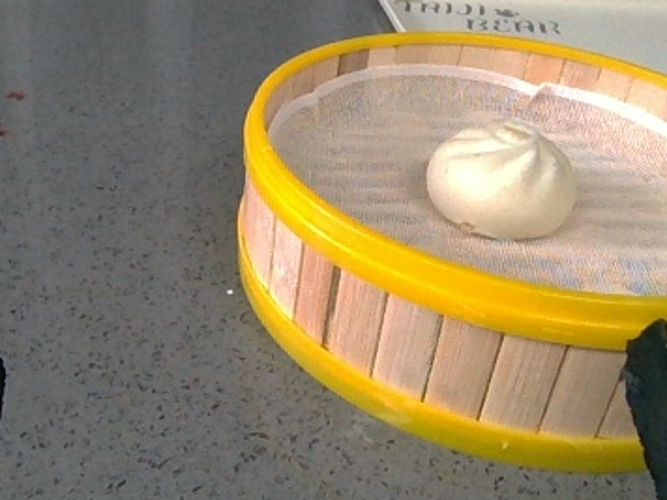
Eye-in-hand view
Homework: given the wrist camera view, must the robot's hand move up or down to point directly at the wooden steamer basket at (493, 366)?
down
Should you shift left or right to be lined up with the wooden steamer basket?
right
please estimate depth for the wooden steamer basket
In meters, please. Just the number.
0.218
